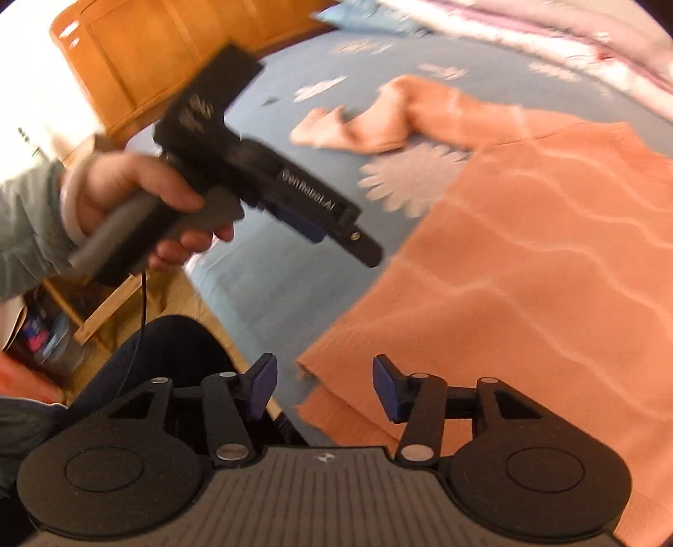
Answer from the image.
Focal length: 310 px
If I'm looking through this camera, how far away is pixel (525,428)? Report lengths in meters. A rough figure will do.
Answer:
0.06
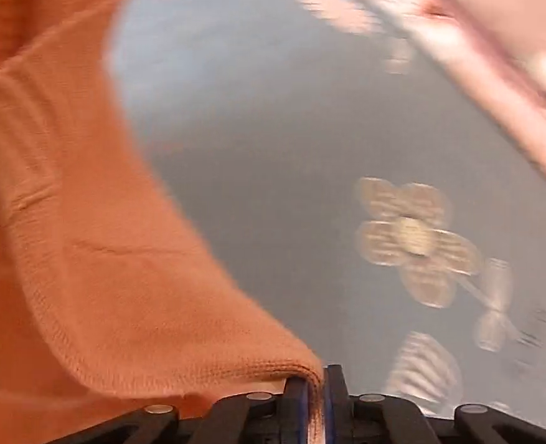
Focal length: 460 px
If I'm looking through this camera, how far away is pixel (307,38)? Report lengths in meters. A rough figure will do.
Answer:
0.68
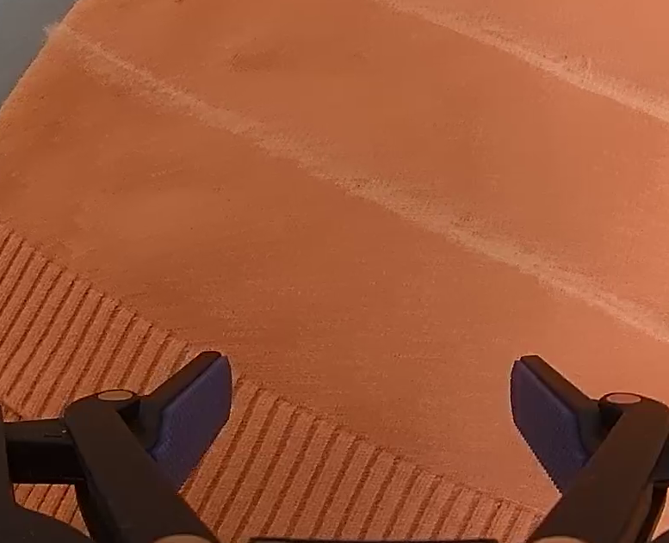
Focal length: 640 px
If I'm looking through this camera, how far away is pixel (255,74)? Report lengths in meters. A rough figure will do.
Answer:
0.23
